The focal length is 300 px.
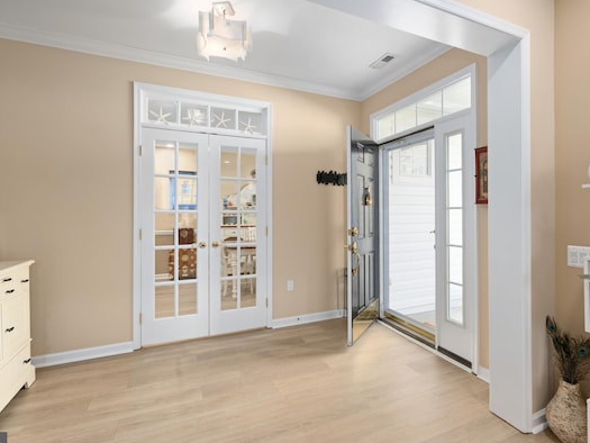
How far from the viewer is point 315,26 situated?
8.04 feet

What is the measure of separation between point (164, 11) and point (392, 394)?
3.30 m

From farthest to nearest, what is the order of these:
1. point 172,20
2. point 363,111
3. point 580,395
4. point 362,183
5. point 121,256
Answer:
point 363,111, point 362,183, point 121,256, point 172,20, point 580,395

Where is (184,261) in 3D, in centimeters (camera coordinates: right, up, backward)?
(-113, -41, -306)

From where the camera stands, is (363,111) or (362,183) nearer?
(362,183)

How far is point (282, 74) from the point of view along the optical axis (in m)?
3.32

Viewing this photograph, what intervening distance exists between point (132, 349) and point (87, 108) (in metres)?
2.25

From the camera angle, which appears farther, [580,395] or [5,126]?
[5,126]

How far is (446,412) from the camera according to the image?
6.56 feet

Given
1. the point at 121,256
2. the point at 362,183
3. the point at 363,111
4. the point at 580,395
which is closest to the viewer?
the point at 580,395

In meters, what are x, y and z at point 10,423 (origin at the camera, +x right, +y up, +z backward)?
(-1.75, -1.24, -1.83)

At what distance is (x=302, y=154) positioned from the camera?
11.6 feet

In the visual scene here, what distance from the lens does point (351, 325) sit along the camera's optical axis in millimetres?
2933

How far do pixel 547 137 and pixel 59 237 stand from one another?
3.71 meters

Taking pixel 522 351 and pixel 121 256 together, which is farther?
pixel 121 256

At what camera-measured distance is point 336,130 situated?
3766 millimetres

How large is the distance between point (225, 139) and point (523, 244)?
2.71 m

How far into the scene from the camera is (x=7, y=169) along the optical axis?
7.94ft

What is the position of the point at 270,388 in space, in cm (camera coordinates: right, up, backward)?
(-19, -124, -224)

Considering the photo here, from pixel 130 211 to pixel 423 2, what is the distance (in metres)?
2.74

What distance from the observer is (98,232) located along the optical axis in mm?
2701

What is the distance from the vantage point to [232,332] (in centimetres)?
323

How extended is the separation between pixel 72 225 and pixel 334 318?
293 centimetres
